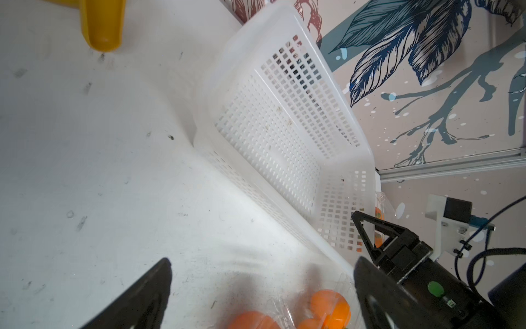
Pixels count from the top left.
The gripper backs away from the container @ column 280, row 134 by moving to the left.
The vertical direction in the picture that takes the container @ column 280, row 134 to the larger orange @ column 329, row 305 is down.
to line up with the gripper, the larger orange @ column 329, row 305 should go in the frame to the left.
